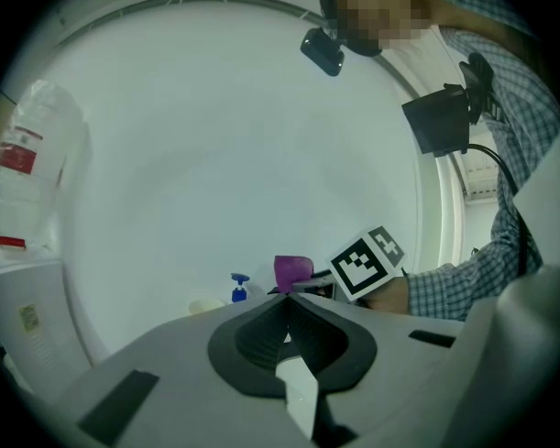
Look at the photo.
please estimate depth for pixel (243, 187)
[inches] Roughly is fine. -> 13
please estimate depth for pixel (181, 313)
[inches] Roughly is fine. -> 11
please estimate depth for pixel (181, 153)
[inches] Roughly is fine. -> 11
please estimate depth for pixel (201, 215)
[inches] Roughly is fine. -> 12
